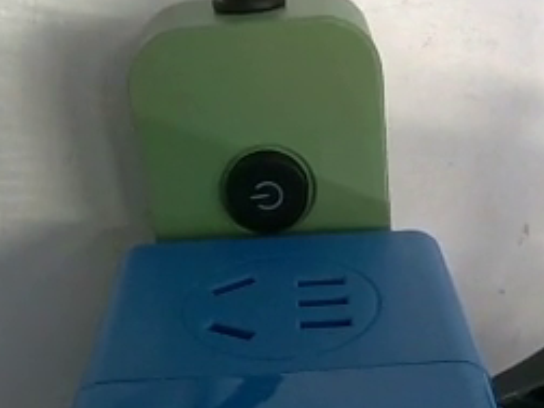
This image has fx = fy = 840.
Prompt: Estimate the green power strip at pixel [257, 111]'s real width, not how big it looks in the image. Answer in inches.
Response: approximately 1.7 in

